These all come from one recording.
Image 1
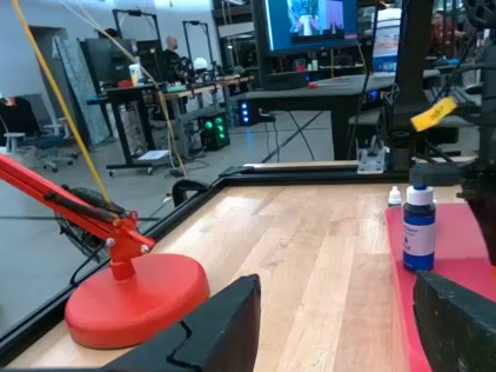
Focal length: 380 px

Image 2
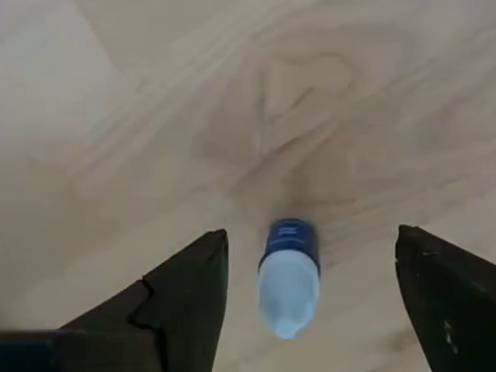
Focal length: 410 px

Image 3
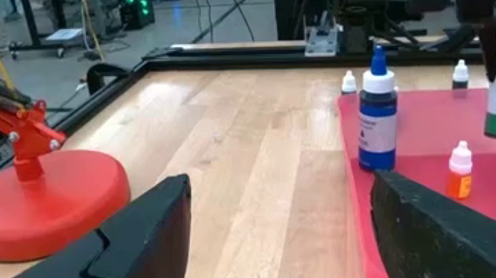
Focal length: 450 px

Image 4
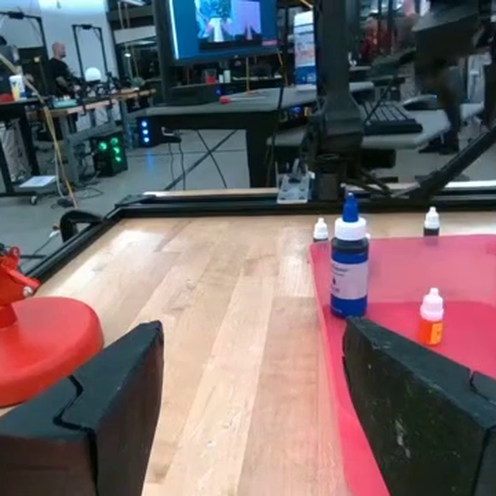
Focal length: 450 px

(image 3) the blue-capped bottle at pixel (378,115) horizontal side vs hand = right
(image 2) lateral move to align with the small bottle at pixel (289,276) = 5 millimeters to the left
